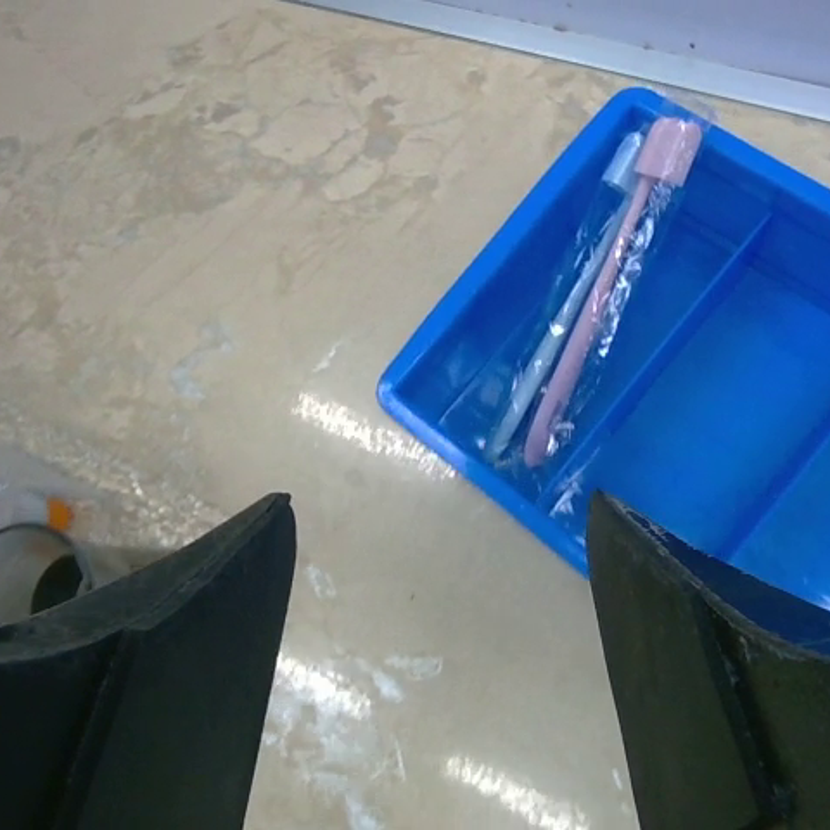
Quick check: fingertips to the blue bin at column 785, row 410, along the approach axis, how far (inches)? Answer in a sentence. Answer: I'd say 6.0 inches.
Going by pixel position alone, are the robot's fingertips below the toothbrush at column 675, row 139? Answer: Yes.
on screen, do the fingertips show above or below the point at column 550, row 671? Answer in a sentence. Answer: The fingertips appear above the point at column 550, row 671 in the photo.
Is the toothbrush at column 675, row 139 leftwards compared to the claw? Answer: No
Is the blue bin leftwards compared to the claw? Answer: No
